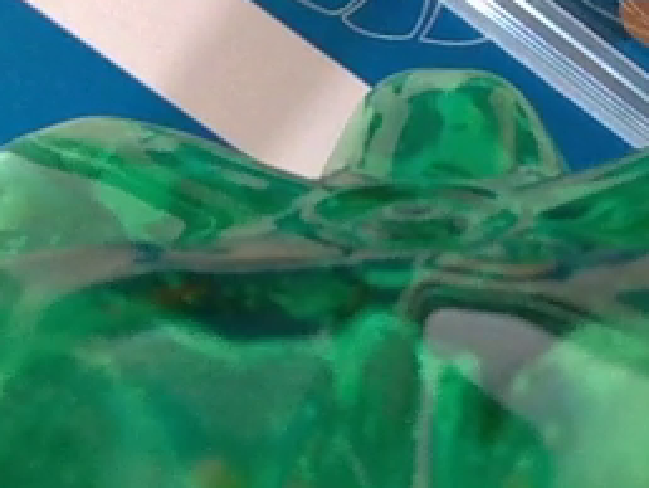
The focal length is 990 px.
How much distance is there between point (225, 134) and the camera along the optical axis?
782 mm

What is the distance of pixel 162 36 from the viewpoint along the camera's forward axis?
2.570ft

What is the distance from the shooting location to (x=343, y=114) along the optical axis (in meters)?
0.80

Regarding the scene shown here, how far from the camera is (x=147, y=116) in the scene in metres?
0.77

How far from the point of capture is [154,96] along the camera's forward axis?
0.78 metres

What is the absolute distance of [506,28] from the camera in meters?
0.82

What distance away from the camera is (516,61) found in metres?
0.83

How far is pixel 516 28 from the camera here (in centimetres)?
82.0

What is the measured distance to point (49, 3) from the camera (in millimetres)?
770
